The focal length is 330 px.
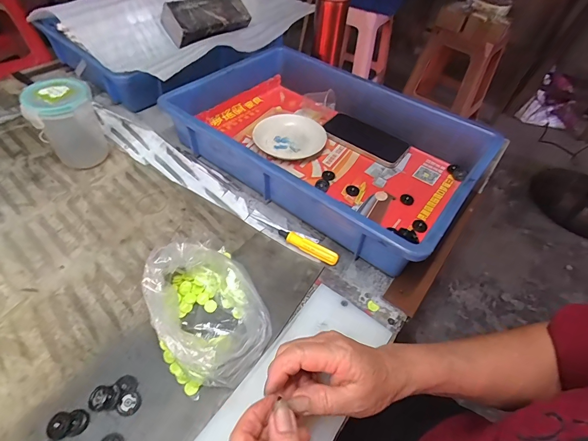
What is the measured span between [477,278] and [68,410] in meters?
1.16

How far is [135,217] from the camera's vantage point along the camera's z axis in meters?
0.44

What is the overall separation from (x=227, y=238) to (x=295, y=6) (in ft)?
1.94

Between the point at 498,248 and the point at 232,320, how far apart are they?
1.15m

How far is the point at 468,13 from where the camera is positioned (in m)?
1.25

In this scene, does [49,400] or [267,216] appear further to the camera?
[267,216]

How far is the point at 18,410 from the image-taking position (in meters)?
0.29

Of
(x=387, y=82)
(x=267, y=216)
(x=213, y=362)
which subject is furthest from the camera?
(x=387, y=82)

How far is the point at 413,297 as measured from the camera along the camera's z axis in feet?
1.26

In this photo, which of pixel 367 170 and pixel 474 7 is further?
pixel 474 7

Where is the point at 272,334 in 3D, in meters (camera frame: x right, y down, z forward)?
(-0.023, 0.119, 0.349)

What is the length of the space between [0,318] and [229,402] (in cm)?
25.3

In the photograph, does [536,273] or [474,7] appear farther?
[474,7]

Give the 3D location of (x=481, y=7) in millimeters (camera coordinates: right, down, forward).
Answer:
(684, -778, 1220)

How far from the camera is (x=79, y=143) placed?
47.2 cm

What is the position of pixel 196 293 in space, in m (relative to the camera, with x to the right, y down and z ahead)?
(-0.107, 0.081, 0.370)

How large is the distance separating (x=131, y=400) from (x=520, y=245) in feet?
4.28

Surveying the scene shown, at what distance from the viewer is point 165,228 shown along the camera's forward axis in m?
0.43

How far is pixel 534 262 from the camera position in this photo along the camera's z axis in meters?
1.15

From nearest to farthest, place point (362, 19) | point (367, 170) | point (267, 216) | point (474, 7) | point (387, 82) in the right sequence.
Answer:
point (267, 216)
point (367, 170)
point (474, 7)
point (362, 19)
point (387, 82)

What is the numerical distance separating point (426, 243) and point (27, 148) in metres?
0.57

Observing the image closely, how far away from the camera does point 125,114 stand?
1.879 ft

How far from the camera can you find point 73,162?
477 mm
